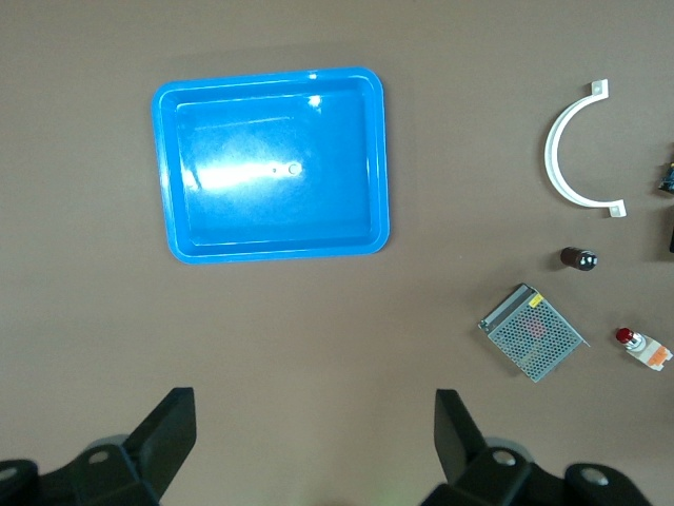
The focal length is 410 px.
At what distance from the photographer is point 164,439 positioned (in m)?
0.125

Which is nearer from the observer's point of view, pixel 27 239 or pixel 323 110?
pixel 323 110

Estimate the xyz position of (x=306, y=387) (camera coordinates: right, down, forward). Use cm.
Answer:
(-5.5, 21.5, 67.5)

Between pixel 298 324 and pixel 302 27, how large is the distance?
1.463 feet

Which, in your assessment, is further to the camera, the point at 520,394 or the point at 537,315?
the point at 520,394

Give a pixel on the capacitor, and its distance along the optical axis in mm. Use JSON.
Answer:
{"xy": [578, 258], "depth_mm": 582}

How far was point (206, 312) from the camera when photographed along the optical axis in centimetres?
66.0

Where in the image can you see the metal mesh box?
[532, 332]

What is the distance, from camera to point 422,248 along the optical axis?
63.4cm

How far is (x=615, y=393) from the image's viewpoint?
66.2cm

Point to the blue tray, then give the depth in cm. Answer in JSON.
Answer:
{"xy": [177, 158], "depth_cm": 61.7}

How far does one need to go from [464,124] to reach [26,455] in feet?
3.015

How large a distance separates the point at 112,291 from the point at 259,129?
0.355 m

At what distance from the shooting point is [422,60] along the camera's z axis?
0.592m

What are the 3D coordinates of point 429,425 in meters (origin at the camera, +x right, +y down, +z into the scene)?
(0.148, 0.280, 0.679)

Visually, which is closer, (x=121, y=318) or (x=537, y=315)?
(x=537, y=315)

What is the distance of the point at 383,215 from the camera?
603 mm

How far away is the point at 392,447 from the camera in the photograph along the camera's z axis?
0.687 m

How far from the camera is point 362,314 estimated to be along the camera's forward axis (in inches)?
25.70

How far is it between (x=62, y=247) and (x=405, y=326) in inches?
22.26
